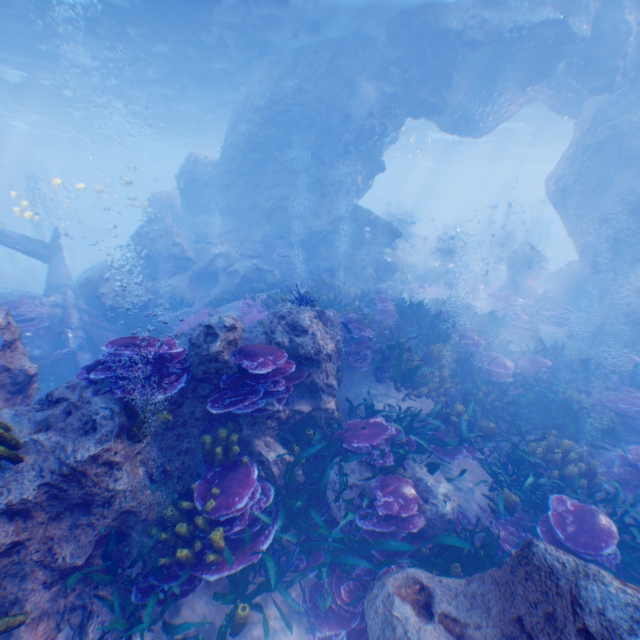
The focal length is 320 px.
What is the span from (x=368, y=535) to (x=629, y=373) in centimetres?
1059

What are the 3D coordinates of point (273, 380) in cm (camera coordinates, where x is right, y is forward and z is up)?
(-80, 551, -104)

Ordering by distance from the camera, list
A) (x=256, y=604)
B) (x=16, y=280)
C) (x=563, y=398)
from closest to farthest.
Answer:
(x=256, y=604), (x=563, y=398), (x=16, y=280)

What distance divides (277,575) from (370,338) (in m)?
5.23

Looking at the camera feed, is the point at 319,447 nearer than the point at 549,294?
Yes

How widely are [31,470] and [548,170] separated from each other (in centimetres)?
7982

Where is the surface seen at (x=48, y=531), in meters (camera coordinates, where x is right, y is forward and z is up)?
(-3.18, 3.75, -2.48)

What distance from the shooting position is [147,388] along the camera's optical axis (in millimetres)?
4414

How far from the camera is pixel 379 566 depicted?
4809mm

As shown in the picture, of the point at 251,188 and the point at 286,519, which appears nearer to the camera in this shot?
the point at 286,519

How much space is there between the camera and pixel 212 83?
66.4 ft

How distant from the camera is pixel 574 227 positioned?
17.1 meters

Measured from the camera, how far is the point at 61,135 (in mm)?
35750

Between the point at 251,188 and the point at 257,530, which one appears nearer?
the point at 257,530

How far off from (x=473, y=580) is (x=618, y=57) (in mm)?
18546

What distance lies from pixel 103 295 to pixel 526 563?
1454 cm

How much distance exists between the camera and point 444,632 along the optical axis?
3.54 m

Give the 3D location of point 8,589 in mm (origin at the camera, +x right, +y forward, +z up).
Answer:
(-3401, 3494, -2943)

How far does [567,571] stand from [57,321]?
588 inches

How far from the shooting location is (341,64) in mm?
15172

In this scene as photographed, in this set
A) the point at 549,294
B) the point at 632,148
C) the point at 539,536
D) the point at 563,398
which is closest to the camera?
the point at 539,536

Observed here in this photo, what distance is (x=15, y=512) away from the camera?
3.52 m

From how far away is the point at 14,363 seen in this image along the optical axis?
208 inches
